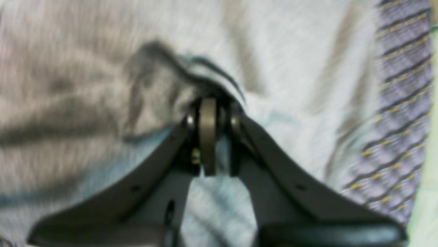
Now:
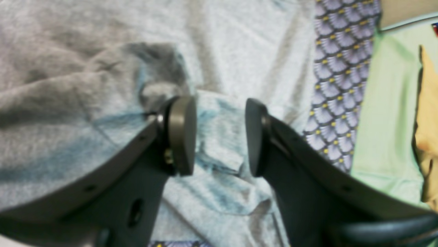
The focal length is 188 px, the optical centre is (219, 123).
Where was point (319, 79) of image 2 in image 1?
[384, 77]
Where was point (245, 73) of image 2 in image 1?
[295, 71]
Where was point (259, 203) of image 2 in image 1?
hidden
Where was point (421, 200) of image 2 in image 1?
out of view
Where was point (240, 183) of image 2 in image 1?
hidden
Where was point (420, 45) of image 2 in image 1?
out of view
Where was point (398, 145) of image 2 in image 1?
out of view
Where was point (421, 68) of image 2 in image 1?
out of view
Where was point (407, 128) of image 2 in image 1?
out of view
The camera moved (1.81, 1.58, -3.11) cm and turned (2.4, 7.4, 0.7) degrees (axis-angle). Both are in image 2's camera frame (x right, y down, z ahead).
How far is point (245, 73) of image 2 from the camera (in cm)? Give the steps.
Match in image 1: (295, 71)
Lens distortion: small
Without the rotation = (295, 71) rotated by (-2.4, -7.4, -0.7) degrees = (267, 81)
Parallax in x = 267 - 245 = 22 px
Pixels from centre = 267 - 219 = 48 px
Depth = (focal length * move right - pixels from centre * move ahead) / parallax = (188 * 1.81 - 48 * (-3.11)) / 22 = (340.28 - (-149.28)) / 22 = 489.56 / 22 = 22.3 cm
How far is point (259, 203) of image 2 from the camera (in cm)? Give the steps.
Match in image 1: hidden, so can't triangulate
Depth by eye ≈ 22.2 cm
